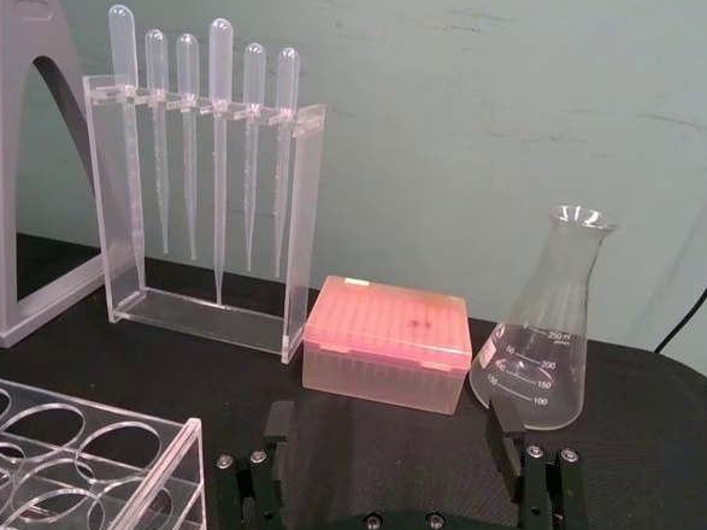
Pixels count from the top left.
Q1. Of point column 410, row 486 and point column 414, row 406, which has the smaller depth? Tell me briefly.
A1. Point column 410, row 486, it seems.

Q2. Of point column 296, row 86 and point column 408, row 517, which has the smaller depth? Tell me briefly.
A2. Point column 408, row 517, it seems.

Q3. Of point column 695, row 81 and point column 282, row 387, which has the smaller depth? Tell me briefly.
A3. Point column 282, row 387, it seems.

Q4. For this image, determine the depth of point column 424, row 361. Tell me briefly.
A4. It's roughly 32.1 cm from the lens.

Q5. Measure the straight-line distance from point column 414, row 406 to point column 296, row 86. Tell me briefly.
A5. My estimate is 23.4 cm.

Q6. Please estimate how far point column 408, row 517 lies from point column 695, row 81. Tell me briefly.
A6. Somewhere around 70.7 cm.

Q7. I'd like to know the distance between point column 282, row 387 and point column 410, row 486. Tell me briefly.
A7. About 11.4 cm.

